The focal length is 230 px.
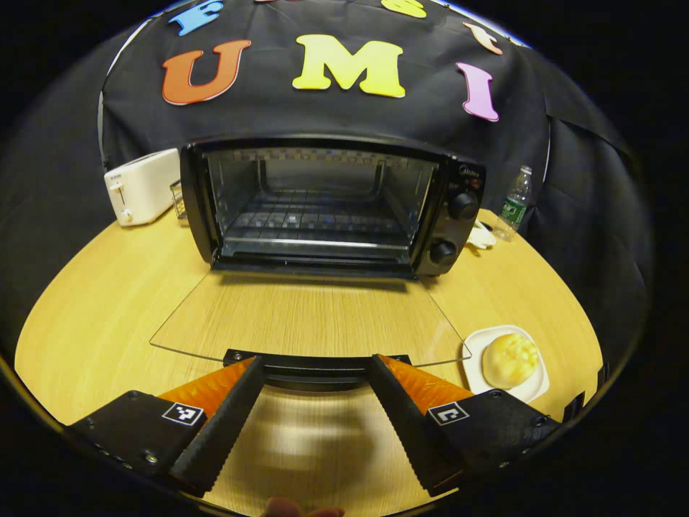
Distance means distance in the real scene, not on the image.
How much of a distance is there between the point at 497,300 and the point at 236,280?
35.0 cm

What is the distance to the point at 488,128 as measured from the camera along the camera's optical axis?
0.522 m

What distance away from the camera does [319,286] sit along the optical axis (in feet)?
0.858

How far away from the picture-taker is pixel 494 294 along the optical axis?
276 millimetres

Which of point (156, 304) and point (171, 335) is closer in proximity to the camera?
point (171, 335)

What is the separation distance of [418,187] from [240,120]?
0.543 meters

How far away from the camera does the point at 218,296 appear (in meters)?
0.230

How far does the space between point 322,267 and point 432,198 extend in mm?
146

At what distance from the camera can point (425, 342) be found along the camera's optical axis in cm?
21.0

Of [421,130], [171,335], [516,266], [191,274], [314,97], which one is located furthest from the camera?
[421,130]

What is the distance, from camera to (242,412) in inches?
3.29

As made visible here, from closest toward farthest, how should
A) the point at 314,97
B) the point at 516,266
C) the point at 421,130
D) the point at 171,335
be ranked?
the point at 171,335
the point at 516,266
the point at 314,97
the point at 421,130

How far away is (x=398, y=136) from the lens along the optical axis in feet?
1.819

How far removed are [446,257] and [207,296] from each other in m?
0.278

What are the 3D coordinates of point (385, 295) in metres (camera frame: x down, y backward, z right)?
(0.048, -0.260, 0.048)

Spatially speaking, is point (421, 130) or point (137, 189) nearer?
point (137, 189)

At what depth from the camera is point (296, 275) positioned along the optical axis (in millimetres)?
254

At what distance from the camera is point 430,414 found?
66mm

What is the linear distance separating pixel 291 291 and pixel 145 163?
41.1cm

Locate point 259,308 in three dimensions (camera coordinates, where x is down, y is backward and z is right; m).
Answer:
(0.060, -0.225, -0.089)

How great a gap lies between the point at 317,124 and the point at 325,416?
0.668 metres

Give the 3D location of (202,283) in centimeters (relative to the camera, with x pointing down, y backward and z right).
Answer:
(3.5, -24.0, -17.4)
